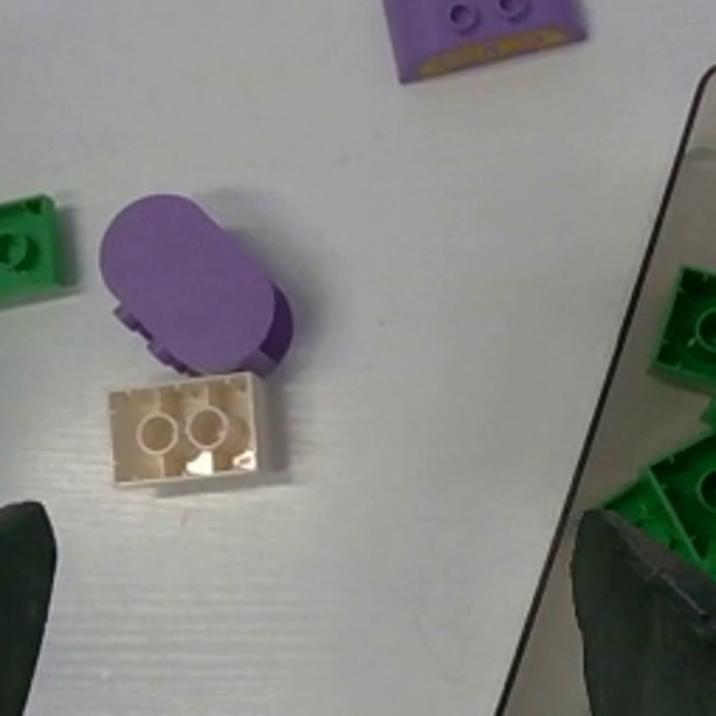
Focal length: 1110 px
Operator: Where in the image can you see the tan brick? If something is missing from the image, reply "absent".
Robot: (x=187, y=432)
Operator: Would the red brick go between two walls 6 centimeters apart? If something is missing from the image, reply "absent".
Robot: absent
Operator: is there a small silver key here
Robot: no
